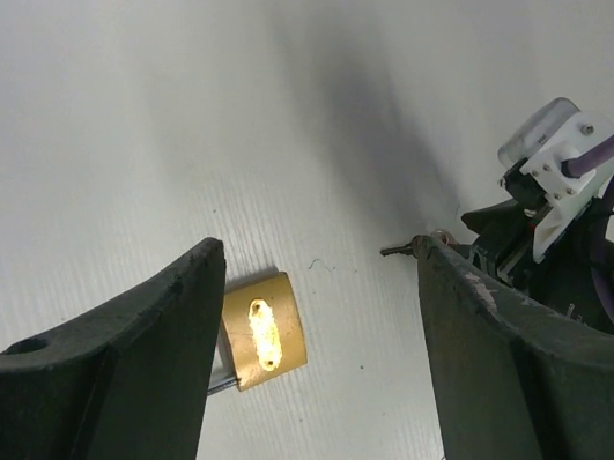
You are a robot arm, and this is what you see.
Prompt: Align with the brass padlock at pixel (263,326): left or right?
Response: Going by the photo, left.

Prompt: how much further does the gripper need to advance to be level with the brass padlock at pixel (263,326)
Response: Close to 54 mm.

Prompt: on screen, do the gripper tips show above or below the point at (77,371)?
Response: In the image, the gripper tips are above the point at (77,371).

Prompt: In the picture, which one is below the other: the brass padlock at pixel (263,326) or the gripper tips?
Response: The brass padlock at pixel (263,326) appears below the gripper tips in the picture.

